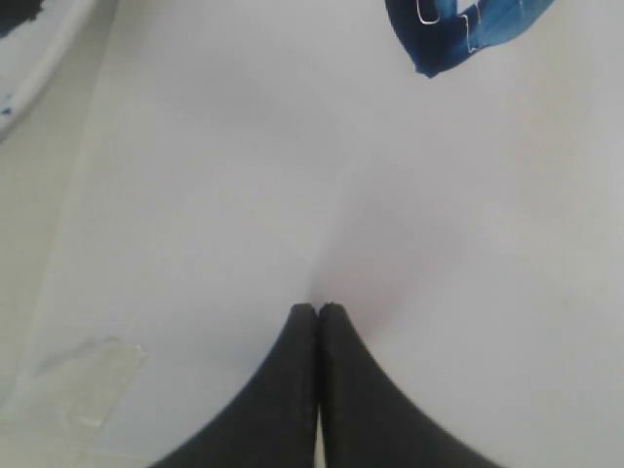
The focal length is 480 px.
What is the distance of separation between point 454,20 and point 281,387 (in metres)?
0.12

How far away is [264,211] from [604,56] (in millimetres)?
126

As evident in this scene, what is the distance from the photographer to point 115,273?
12.0cm

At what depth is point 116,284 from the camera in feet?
0.39

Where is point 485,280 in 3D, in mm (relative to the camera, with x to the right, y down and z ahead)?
(52, 20, 144)

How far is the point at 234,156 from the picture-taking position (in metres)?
0.13

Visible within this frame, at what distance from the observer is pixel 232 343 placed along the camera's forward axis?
125 millimetres

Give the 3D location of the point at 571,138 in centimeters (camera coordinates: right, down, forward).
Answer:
(8.3, -2.4, 15.5)

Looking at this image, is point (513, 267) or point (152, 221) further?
point (513, 267)

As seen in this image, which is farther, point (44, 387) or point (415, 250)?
point (415, 250)

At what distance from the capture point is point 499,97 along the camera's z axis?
150 millimetres

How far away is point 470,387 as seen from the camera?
0.458 ft

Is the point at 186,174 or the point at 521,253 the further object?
the point at 521,253

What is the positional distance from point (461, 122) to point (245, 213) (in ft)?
0.23

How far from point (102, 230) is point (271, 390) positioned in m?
0.07

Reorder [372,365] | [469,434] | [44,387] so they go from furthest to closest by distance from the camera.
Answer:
[469,434]
[44,387]
[372,365]

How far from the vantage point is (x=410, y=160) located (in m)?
0.14

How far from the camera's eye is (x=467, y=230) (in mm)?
143

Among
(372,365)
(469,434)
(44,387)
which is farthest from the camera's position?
(469,434)

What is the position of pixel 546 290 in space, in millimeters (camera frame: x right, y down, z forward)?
(72, 24, 148)

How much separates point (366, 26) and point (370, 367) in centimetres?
9.8

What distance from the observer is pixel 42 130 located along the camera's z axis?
0.12 m
